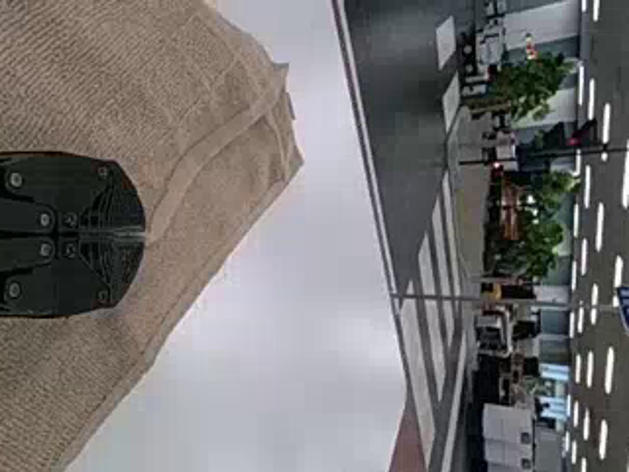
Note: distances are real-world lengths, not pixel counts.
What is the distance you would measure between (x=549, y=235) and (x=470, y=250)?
3.02m

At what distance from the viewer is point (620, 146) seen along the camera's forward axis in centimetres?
815.1

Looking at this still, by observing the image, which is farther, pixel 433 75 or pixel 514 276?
pixel 514 276

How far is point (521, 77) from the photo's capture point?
8221 mm

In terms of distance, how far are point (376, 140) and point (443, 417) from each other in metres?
3.91

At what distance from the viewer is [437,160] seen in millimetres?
5715

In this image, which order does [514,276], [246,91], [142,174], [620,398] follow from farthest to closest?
[514,276], [620,398], [246,91], [142,174]

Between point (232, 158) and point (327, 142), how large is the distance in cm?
19.4

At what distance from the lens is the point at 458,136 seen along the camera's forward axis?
22.925 feet

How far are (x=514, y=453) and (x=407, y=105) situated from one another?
20.391 ft

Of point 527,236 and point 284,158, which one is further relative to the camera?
point 527,236

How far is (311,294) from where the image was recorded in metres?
0.43

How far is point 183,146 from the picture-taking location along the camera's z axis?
24.4cm

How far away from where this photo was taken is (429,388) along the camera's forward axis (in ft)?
16.17

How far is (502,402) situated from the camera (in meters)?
7.68

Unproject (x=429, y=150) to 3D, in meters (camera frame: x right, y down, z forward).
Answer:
(1.397, -1.050, 5.300)

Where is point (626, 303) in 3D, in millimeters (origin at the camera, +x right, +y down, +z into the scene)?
(2012, 439, 2869)

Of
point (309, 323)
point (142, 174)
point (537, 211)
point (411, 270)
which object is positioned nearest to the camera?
point (142, 174)

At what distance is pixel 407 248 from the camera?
4.25 meters

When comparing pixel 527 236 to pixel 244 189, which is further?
pixel 527 236

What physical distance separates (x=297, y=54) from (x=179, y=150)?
0.21 m

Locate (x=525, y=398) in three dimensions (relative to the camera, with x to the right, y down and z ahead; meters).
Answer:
(3.998, 3.082, 8.315)

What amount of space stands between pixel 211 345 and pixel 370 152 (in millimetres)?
3105
